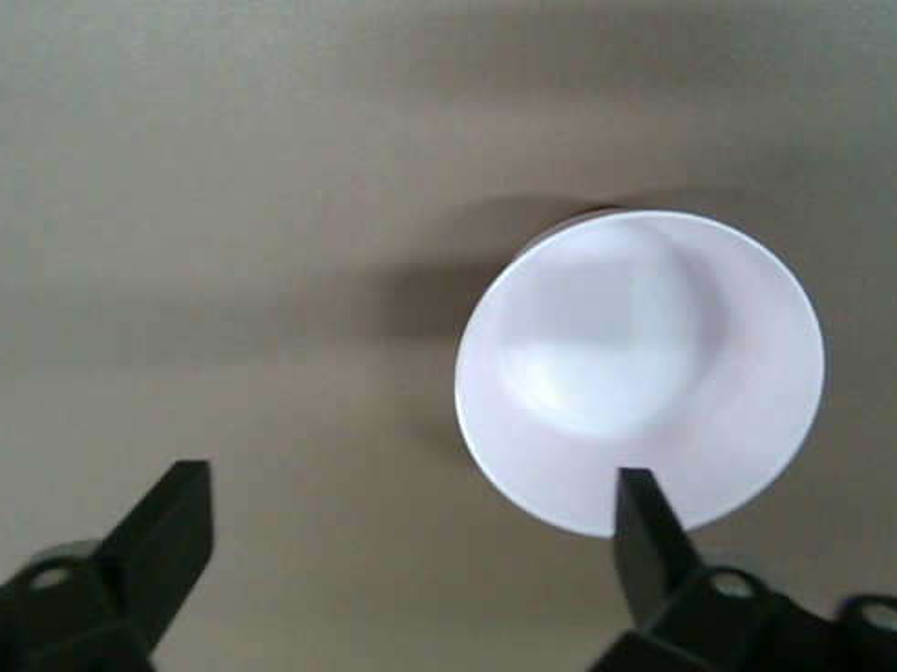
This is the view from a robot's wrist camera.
Determine the lateral and vertical displacement of the end effector required to align it with the white bowl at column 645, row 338 in the gripper frame. Roughly is fine.
right by 82 mm, then up by 16 mm
Along the gripper's axis, how far is the white bowl ahead of the jaws? Roughly is fine.
109 mm
